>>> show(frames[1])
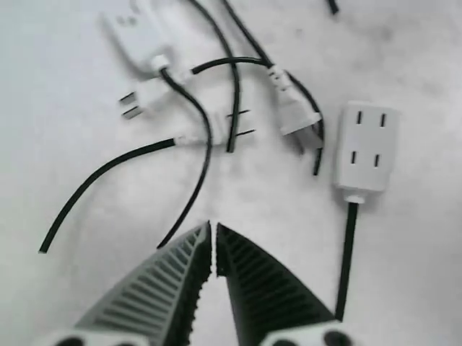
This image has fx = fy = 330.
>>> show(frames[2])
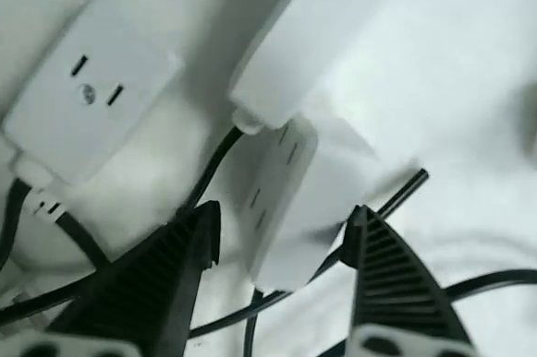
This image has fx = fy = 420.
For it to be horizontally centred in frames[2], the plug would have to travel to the right.
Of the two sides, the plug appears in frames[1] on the left.
